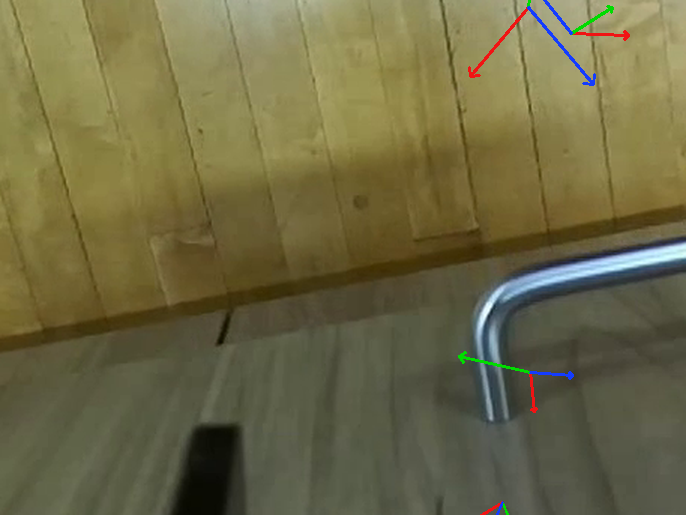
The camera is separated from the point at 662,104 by 92.3 cm.
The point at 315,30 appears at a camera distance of 90.4 cm.
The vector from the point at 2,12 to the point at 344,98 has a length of 28.3 cm.
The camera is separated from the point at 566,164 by 93.6 cm.
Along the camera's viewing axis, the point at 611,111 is 92.4 cm out.
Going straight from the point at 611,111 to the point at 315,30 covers 25.2 cm.
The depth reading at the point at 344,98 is 91.9 cm.
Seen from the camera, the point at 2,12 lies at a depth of 90.0 cm.
